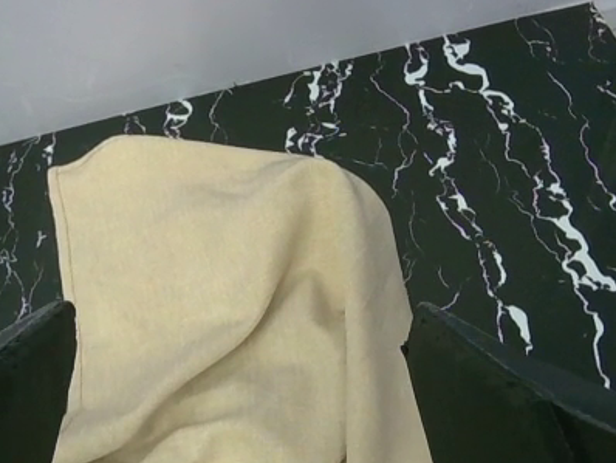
The distance between the lens and the spot at [296, 62] is fifty-six centimetres.
Of the spot at [143, 312] and the spot at [194, 378], the one with the larger depth is the spot at [143, 312].
The camera is separated from the spot at [443, 366] by thirteen centimetres.
distance from the spot at [443, 366] to the spot at [116, 296] is roughly thirty-eight centimetres
The distance from the camera to the spot at [13, 332] is eleven centimetres.
The camera sees the spot at [116, 296] at a depth of forty-six centimetres.
The distance between the camera and the spot at [393, 256] comes out to forty-two centimetres.
